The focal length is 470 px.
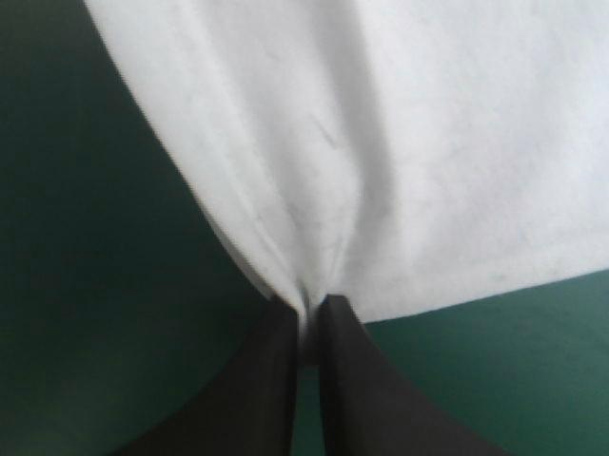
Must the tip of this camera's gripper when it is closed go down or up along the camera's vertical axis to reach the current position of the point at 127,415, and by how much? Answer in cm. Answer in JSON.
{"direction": "down", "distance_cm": 2.8}

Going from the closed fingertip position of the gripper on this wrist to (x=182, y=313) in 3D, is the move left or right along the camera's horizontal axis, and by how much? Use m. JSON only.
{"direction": "left", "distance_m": 0.033}

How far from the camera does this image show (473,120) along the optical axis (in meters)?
0.12

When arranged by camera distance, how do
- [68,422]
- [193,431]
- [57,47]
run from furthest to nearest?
[68,422]
[57,47]
[193,431]

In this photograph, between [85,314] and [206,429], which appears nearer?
[206,429]

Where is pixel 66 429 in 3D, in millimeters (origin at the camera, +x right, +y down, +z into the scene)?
(-70, 66, 140)

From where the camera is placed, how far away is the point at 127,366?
13.1 cm

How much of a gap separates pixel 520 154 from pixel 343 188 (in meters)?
0.04

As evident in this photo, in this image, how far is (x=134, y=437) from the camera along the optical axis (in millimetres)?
140

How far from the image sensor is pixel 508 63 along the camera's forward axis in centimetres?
11.6

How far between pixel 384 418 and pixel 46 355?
10.5 centimetres

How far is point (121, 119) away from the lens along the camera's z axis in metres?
0.11

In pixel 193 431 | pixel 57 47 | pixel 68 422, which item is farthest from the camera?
pixel 68 422

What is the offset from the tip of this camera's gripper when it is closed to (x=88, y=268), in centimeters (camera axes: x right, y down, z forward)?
(-5.7, -1.6, 0.0)

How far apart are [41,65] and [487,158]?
4.28 inches

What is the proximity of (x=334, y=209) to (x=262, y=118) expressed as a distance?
29 millimetres

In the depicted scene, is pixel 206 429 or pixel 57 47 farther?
pixel 57 47

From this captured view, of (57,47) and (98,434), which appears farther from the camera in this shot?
(98,434)

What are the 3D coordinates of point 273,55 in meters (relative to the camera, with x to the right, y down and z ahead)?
(-0.007, -0.036, 0.113)

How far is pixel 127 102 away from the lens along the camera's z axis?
0.11 metres

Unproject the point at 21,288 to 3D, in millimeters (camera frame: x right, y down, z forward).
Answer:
(-75, 22, 126)

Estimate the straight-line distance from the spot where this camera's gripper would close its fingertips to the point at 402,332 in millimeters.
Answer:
24

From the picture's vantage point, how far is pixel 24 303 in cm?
12.7

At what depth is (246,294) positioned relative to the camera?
0.398 ft

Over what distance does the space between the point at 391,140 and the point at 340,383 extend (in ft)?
0.20

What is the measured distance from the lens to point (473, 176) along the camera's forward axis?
0.12m

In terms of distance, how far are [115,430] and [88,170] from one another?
0.255 feet
